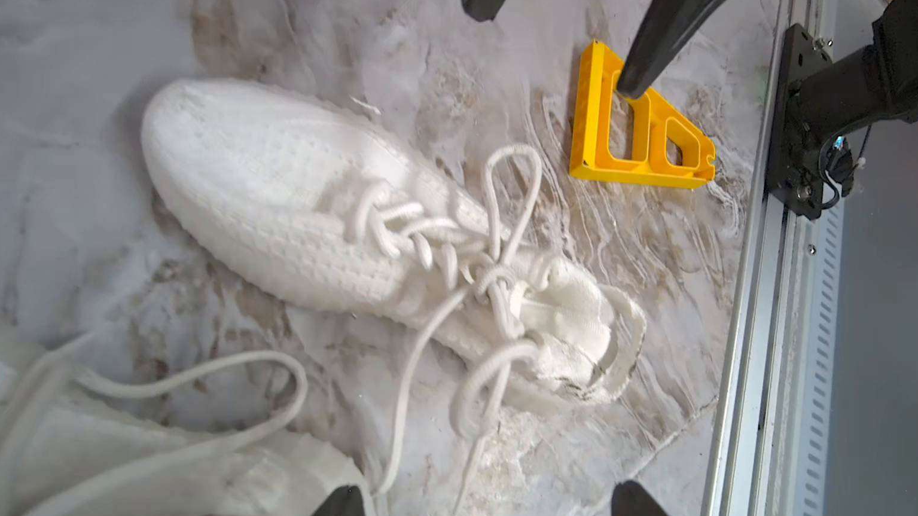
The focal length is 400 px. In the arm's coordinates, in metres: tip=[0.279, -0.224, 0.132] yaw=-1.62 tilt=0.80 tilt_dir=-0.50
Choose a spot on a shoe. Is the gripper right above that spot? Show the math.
Shoe: at (102, 513)
Going straight down, the gripper lands at: (392, 438)
Gap right in the picture ≈ -0.093 m
Gap up in the picture ≈ -0.008 m
Picture right, in the arm's axes = (cos(yaw), sin(yaw)) = (cos(-1.62), sin(-1.62)) = (-0.049, -0.999)
Picture up, in the arm's axes = (-sin(yaw), cos(yaw)) = (0.999, -0.049)
Move = gap right × picture right + gap up × picture up = -0.093 × (-0.049, -0.999) + (-0.008) × (0.999, -0.049) = (-0.003, 0.093) m
Goal = tip + move = (0.279, -0.224) + (-0.003, 0.093) = (0.276, -0.131) m
Length of the move = √((-0.003)² + 0.093²) = 0.093 m
Lined up (within 0.02 m)? 0.093 ≥ 0.02, so no
